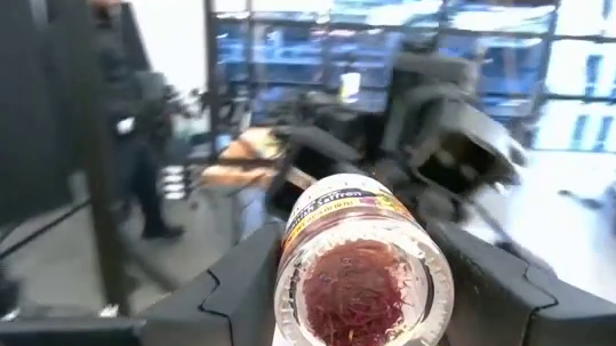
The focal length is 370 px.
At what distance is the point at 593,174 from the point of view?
11.949 feet

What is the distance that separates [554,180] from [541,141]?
44.9cm

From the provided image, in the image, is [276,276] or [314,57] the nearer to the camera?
[276,276]

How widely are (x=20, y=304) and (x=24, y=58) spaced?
8.734 feet

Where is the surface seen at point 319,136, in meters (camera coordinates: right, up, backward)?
(0.007, 0.021, -0.211)

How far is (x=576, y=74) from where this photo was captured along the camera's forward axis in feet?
11.97

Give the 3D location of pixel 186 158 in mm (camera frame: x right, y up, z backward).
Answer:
(-584, 72, -1831)

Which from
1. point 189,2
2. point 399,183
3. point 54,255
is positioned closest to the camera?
point 399,183

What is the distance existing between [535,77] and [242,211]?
348.9cm

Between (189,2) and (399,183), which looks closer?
(399,183)

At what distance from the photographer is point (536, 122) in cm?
380.8

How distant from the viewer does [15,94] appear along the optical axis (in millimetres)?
2664

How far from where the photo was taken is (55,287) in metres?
2.19

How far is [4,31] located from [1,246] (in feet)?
4.71

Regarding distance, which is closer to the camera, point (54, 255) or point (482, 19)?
point (54, 255)

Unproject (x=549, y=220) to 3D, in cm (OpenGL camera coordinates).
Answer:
(216.7, -43.1, -321.5)

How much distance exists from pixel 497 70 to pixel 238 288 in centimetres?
431.6

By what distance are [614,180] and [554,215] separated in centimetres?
78.3

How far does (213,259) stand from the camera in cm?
237.7

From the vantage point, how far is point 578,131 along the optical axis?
12.352 feet

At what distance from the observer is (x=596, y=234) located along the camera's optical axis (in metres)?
2.97

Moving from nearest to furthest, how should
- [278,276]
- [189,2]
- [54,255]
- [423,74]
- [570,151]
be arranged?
[278,276] < [423,74] < [189,2] < [54,255] < [570,151]

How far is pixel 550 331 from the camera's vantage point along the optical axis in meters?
0.06
